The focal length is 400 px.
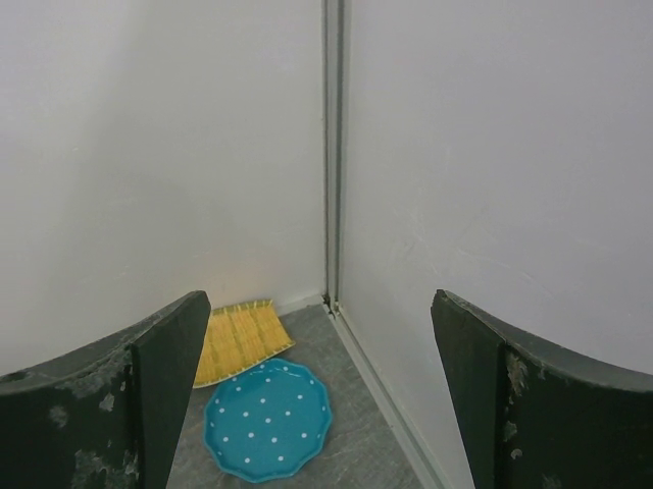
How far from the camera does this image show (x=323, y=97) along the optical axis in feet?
1.980

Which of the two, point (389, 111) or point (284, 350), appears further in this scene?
point (284, 350)

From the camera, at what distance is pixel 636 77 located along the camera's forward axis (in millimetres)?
239

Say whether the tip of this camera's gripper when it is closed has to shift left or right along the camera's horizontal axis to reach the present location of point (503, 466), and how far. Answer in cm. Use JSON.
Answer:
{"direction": "right", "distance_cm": 4.4}

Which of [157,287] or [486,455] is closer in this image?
[486,455]

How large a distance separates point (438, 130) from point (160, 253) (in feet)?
1.544

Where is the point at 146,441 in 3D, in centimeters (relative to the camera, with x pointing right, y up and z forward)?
(-4.4, -4.9, 9.8)

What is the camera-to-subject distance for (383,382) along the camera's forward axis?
68.3cm

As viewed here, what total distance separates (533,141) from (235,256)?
525mm

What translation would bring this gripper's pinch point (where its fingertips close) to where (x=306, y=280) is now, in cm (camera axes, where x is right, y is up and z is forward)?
(-3.5, -5.2, 67.1)

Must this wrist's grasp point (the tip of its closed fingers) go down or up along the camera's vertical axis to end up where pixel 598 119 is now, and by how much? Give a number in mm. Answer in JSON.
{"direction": "up", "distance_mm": 105}

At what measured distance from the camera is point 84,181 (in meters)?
0.539

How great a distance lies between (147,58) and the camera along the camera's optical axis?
19.17 inches

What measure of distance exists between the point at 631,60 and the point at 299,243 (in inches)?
22.73

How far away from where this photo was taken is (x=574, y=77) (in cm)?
27.2

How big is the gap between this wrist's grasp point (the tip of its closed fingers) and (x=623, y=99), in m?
0.241

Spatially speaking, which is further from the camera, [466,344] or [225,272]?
[225,272]

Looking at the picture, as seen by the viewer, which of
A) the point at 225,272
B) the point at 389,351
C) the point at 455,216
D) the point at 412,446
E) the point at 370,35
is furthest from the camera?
the point at 225,272

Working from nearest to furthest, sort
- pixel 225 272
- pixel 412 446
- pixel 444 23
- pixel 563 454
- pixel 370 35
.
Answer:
pixel 563 454 → pixel 444 23 → pixel 370 35 → pixel 412 446 → pixel 225 272

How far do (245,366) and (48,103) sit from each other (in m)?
0.472

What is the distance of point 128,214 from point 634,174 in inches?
23.43

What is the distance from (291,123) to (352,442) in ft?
1.628

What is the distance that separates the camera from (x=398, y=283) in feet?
1.898

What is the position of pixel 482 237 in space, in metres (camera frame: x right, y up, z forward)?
(0.156, 0.007, 0.395)

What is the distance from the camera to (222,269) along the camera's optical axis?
2.363 ft

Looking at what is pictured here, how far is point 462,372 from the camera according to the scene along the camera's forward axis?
118mm

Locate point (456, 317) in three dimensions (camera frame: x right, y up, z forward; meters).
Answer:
(0.041, -0.022, 0.124)
